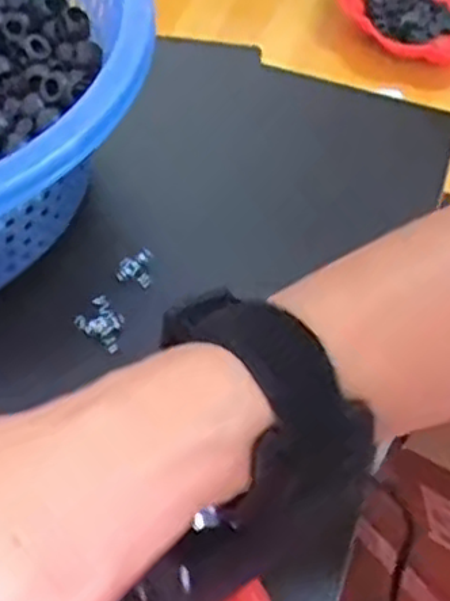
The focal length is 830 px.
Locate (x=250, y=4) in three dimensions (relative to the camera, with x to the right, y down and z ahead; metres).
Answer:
(0.030, -0.364, 1.043)

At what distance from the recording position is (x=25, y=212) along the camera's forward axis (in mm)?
345

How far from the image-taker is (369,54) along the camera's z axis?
0.938 metres

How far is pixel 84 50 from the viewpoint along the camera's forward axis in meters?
0.413

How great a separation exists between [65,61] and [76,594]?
1.006ft

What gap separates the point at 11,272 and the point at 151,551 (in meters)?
0.220

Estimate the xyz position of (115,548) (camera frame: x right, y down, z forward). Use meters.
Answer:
(-0.024, 0.054, 0.178)

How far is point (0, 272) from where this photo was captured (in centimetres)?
36.7

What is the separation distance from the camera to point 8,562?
167 mm

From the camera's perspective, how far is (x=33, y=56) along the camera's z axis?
0.422m

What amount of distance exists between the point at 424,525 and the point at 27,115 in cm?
55.5

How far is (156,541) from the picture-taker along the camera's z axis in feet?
0.603

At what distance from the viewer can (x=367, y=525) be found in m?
0.880

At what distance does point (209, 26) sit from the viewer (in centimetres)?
105.1

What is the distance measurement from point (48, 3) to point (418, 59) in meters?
0.559

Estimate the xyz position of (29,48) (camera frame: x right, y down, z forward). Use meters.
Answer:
(-0.099, -0.127, 0.422)
